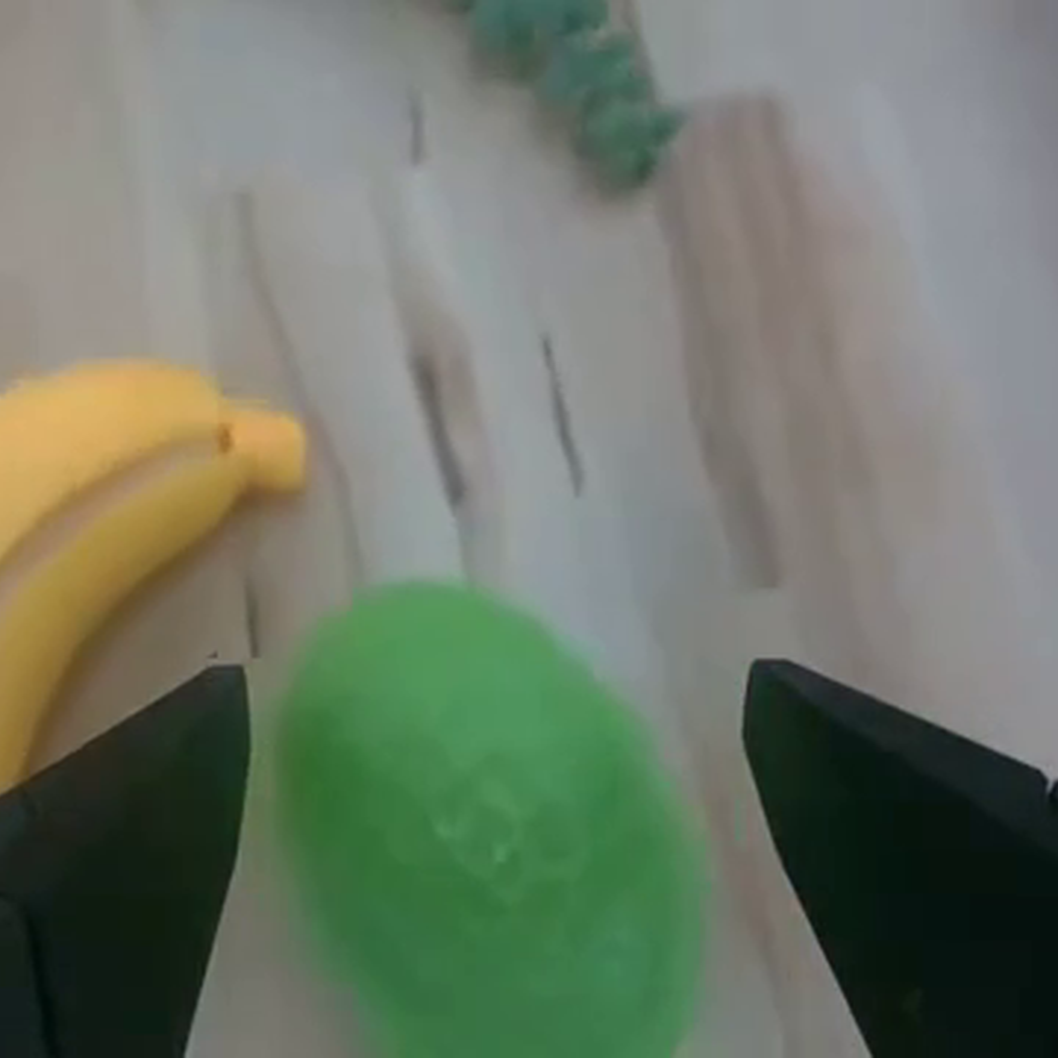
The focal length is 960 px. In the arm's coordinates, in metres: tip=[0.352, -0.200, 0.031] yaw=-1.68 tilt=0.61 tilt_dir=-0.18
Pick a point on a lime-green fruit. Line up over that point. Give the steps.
Lime-green fruit: at (480, 809)
Spot straight below the gripper: (481, 710)
Error right in the image ≈ -0.001 m
Error up in the image ≈ -0.013 m
Image right, in the arm's axes = (cos(yaw), sin(yaw)) = (cos(-1.68), sin(-1.68)) = (-0.109, -0.994)
Image up, in the arm's axes = (-sin(yaw), cos(yaw)) = (0.994, -0.109)
Move = error right · image right + error up · image up = -0.001 · (-0.109, -0.994) + (-0.013) · (0.994, -0.109) = (-0.013, 0.002) m
New position = tip + move = (0.352, -0.200) + (-0.013, 0.002) = (0.339, -0.198) m
Length of the move = √((-0.013)² + 0.002²) = 0.013 m
Lined up before the move (within 0.02 m)? 0.013 < 0.02, so yes
